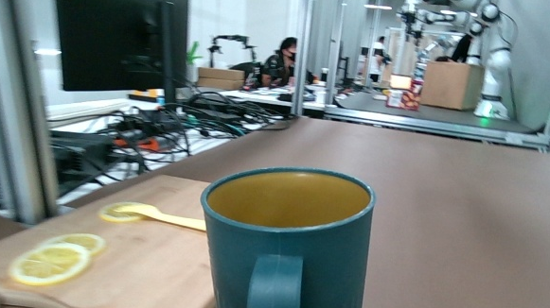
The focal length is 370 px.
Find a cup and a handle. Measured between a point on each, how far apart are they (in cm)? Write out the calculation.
Cup: pixel (289, 229), depth ≈ 13.4 cm
Handle: pixel (274, 293), depth ≈ 12.1 cm
Offset across the image ≈ 2.1 cm
Depth offset = 13.4 - 12.1 = 1.3 cm
Distance = √(offset across the image² + depth offset²) = √(2.1² + 1.3²) = 2.5 cm
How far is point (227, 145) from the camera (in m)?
0.908
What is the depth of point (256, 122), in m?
1.267
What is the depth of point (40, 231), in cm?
38.9
